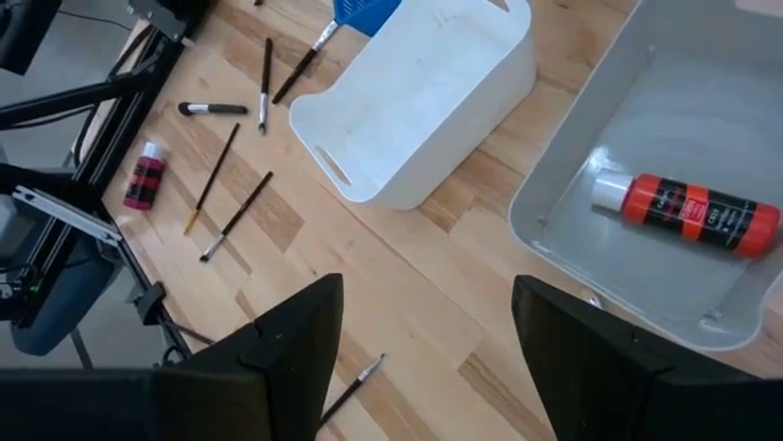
Which would be the incorrect pick if the instruction was 'take the one on the right in this view', the white cap at (613, 183) or the red bottle at (732, 222)? Answer: the white cap
If the red bottle at (732, 222) were mistakenly moved to exactly where the white cap at (613, 183) is, would it shift to the right or left? Answer: left
